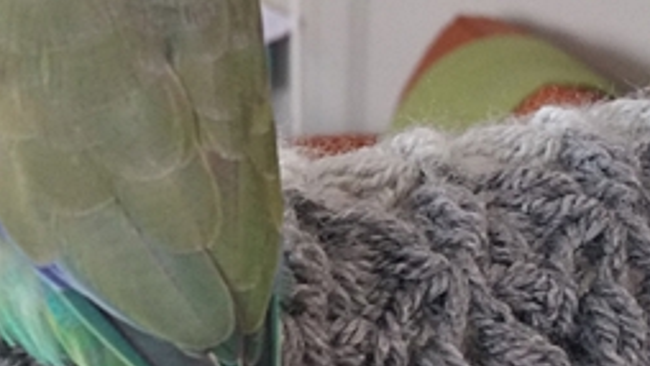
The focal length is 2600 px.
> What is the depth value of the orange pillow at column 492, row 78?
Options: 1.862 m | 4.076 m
4.076 m
